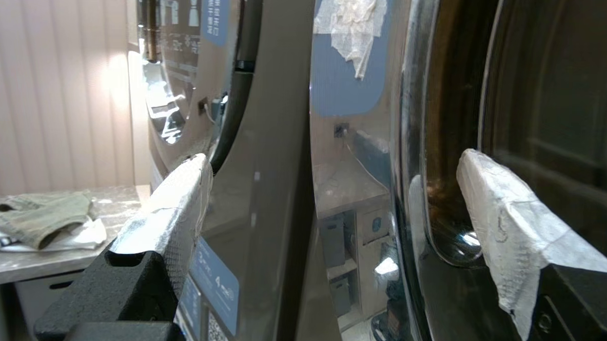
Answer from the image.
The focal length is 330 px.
Q: How far is the tabletop seen at <55, 256> from where the picture was taken?
A: approx. 41.9 inches
Q: Under 75 inches from the camera, pixel <77, 243>?
A: yes
Q: is pixel <23, 262> behind pixel <249, 329> depth-wise
A: yes
Q: Taking pixel <294, 148> as the reference, how far behind it is pixel <0, 28> in depth?
A: approx. 36.3 inches
Q: Can you estimate how far the tabletop seen at <55, 256> is from pixel <23, 262>?
A: approx. 3.0 inches
Q: Can you tell how far pixel <266, 49> is from the camera?
A: approx. 12.8 inches
Q: what depth is pixel <218, 317> at
A: approx. 17.9 inches
